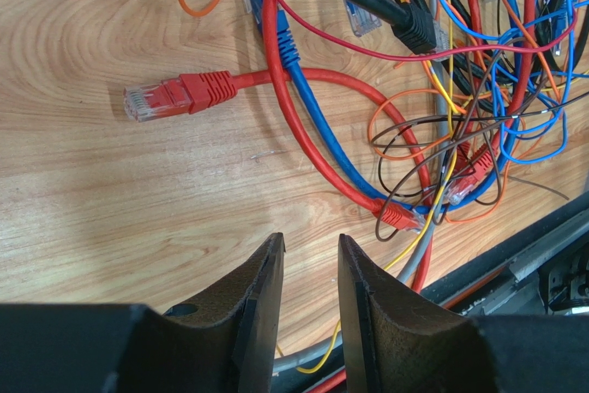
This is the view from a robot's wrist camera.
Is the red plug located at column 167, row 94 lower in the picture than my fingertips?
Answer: No.
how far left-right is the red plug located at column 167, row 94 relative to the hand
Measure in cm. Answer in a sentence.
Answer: Lining my fingers up with the red plug located at column 167, row 94 takes a sideways move of 5.4 centimetres left.
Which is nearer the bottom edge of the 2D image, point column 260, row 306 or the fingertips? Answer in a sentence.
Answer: Point column 260, row 306 is nearer the bottom of the 2D image than the fingertips.
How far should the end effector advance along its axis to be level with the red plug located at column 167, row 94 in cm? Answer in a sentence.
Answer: Ignoring sideways offset, the red plug located at column 167, row 94 is ahead of the fingertips along the approach axis by 3.4 centimetres.
